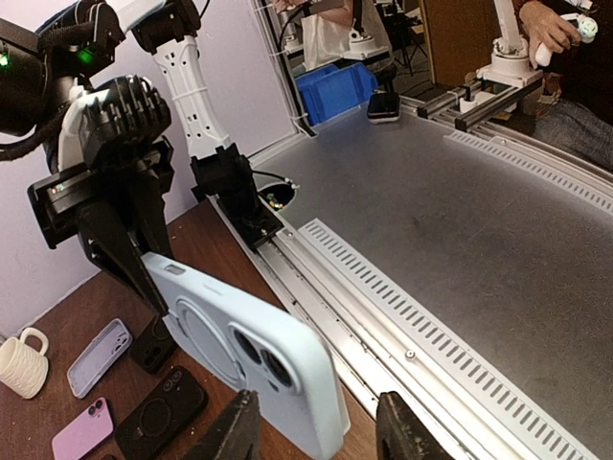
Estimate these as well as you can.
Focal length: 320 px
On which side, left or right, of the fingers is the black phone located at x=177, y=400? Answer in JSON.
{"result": "left"}
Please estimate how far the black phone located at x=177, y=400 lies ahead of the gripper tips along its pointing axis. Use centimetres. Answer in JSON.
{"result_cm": 16.7}
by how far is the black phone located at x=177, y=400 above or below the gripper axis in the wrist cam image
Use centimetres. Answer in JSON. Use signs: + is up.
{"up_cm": -23.8}
